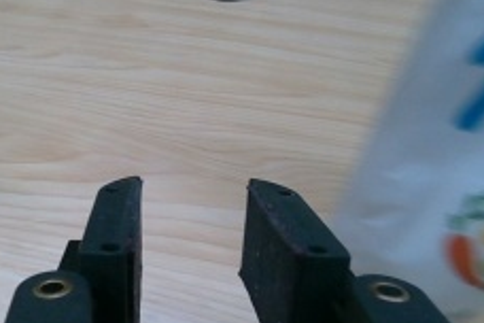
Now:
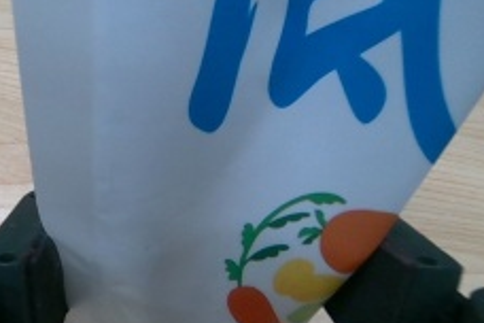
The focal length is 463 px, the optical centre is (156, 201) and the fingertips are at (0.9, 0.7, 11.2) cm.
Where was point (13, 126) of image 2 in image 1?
[89, 140]
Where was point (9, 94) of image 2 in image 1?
[84, 117]
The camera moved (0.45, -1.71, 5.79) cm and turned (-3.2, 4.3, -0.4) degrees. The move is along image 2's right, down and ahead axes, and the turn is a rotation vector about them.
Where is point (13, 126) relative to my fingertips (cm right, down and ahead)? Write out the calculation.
Same point in image 1: (89, 140)
Lens distortion: small
Corrected for the turn = (89, 140) rotated by (3.2, -4.3, 0.4) degrees = (53, 112)
Disparity in x = 53 - 13 = 40 px
Pixels from centre = 53 - 156 = -103 px
Depth = (focal length * move right - pixels from centre * move ahead) / disparity = (463 * 0.45 - (-103) * 5.79) / 40 = (208.35 - (-596.37)) / 40 = 804.72 / 40 = 20.1 cm
Right of the camera = (x - centre x) * depth / focal length = (13 - 156) * 20.1 / 463 = -6.2 cm
Down from the camera = (y - centre y) * depth / focal length = (126 - 201) * 20.1 / 463 = -3.3 cm
Offset = (right, down, depth) - fingertips = (-6.2, -3.3, 20.1) - (0.9, 0.7, 11.2) = (-7.1, -4.0, 8.9) cm
Between the fingers? no
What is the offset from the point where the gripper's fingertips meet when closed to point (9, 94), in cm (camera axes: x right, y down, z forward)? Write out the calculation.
Same point in image 1: (84, 117)
Lens distortion: small
Corrected for the turn = (84, 117) rotated by (3.2, -4.3, 0.4) degrees = (48, 88)
Disparity in x = 48 - 9 = 39 px
Pixels from centre = 48 - 156 = -108 px
Depth = (focal length * move right - pixels from centre * move ahead) / disparity = (463 * 0.45 - (-108) * 5.79) / 39 = (208.35 - (-625.32)) / 39 = 833.67 / 39 = 21.4 cm
Right of the camera = (x - centre x) * depth / focal length = (9 - 156) * 21.4 / 463 = -6.8 cm
Down from the camera = (y - centre y) * depth / focal length = (94 - 201) * 21.4 / 463 = -4.9 cm
Offset = (right, down, depth) - fingertips = (-6.8, -4.9, 21.4) - (0.9, 0.7, 11.2) = (-7.7, -5.6, 10.2) cm
Between the fingers? no
